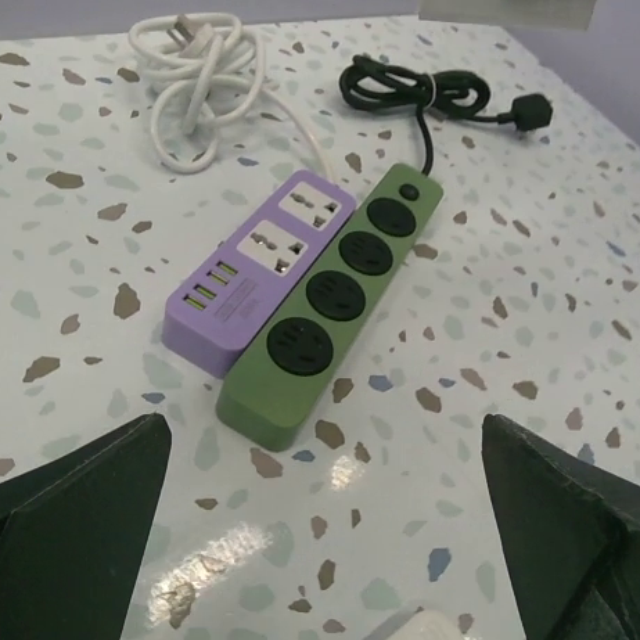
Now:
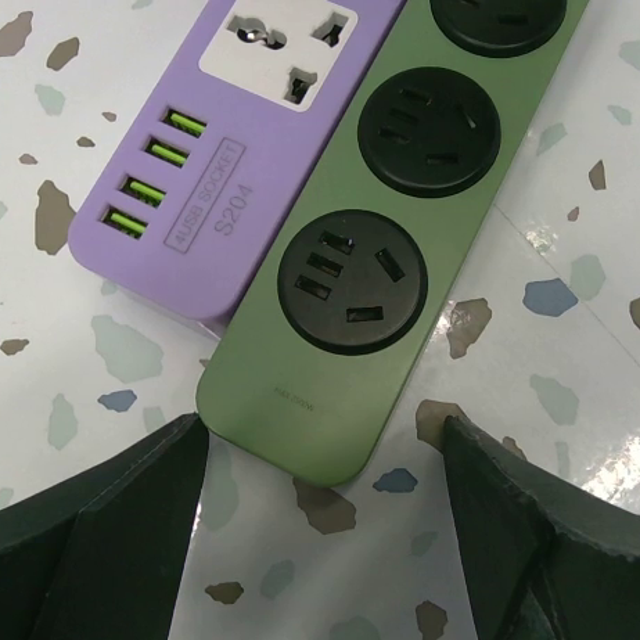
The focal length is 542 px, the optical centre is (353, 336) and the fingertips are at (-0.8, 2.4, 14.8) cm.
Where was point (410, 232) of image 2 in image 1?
[327, 331]
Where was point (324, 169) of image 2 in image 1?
[291, 300]
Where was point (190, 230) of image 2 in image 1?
[227, 312]
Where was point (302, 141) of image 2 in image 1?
[282, 287]
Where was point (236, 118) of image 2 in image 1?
[252, 272]
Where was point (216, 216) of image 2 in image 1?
[240, 309]
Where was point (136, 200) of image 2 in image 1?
[201, 295]
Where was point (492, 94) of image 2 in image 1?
[362, 287]
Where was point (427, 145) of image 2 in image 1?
[336, 299]
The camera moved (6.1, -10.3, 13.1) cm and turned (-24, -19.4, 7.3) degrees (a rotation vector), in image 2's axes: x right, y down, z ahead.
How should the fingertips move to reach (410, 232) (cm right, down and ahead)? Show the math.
In image 1: (327, 331)
Lens distortion: small
Without the rotation = (327, 331) rotated by (24, 19.4, -7.3) degrees = (508, 72)
Shift in y = 72 − 232 = -160 px
Pixels from centre = 72 − 336 = -264 px
Depth = (focal length × move down − pixels from centre × move ahead) ÷ shift = (542 × (-10.3) − (-264) × 13.1) ÷ (-160) = (-5582.6 − (-3458.4)) ÷ (-160) = -2124.2 ÷ (-160) = 13.3 cm
Right of the camera = (x − centre x) × depth ÷ focal length = (410 − 353) × 13.3 ÷ 542 = 1.4 cm
Down from the camera = (y − centre y) × depth ÷ focal length = (232 − 336) × 13.3 ÷ 542 = -2.6 cm
From the fingertips = (right, down, depth) − fingertips = (1.4, -2.6, 13.3) − (-0.8, 2.4, 14.8) = (2.2, -5.0, -1.5) cm
Between the fingers? no
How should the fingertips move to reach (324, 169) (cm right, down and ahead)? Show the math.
In image 1: (291, 300)
Lens distortion: small
Without the rotation = (291, 300) rotated by (24, 19.4, -7.3) degrees = (462, 42)
Shift in x = 462 − 324 = 138 px
Pixels from centre = 462 − 353 = 109 px
Depth = (focal length × move right − pixels from centre × move ahead) ÷ shift = (542 × 6.1 − 109 × 13.1) ÷ 138 = (3306.2 − 1427.9) ÷ 138 = 1878.3 ÷ 138 = 13.6 cm
Right of the camera = (x − centre x) × depth ÷ focal length = (324 − 353) × 13.6 ÷ 542 = -0.7 cm
Down from the camera = (y − centre y) × depth ÷ focal length = (169 − 336) × 13.6 ÷ 542 = -4.2 cm
From the fingertips = (right, down, depth) − fingertips = (-0.7, -4.2, 13.6) − (-0.8, 2.4, 14.8) = (0.1, -6.6, -1.2) cm
Between the fingers? no
